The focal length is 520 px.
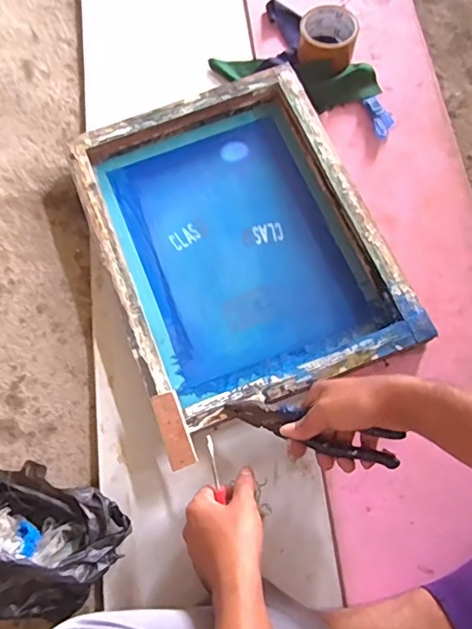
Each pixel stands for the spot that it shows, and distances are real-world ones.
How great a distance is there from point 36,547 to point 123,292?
0.316m

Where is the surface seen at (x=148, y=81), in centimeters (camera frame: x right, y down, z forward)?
(-13.9, -36.8, 82.2)

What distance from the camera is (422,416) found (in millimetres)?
479

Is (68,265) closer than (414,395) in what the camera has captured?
No

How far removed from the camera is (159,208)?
0.745m

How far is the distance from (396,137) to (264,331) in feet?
1.163

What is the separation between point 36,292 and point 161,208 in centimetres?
21.3

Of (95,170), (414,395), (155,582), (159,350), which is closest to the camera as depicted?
(414,395)

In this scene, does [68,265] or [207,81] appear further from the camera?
[207,81]

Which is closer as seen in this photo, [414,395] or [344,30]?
[414,395]

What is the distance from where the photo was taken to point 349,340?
67.8cm

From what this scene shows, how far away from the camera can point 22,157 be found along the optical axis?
785 mm

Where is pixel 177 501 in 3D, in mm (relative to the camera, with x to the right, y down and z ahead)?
(-71, 226, 617)

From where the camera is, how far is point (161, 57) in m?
0.838

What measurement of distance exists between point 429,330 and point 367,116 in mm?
344

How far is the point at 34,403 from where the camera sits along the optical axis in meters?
0.664

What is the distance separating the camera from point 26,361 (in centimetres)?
68.4

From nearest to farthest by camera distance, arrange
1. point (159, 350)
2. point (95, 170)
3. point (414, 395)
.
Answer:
point (414, 395) → point (159, 350) → point (95, 170)

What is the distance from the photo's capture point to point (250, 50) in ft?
2.730

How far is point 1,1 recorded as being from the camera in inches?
34.79

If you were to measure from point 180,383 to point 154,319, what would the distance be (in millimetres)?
96

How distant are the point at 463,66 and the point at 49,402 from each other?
806 millimetres

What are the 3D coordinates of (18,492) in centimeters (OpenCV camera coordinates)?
(-26.1, 21.4, 60.2)
